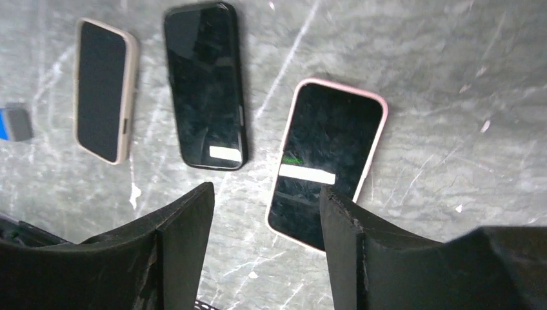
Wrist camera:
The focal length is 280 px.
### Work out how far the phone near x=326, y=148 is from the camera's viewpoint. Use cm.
About 24cm

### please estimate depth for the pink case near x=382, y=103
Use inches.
About 8in

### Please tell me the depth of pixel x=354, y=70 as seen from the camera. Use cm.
About 22cm

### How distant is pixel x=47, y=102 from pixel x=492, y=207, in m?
About 0.50m

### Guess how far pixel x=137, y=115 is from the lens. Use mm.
About 314mm

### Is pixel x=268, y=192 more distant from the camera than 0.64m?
No

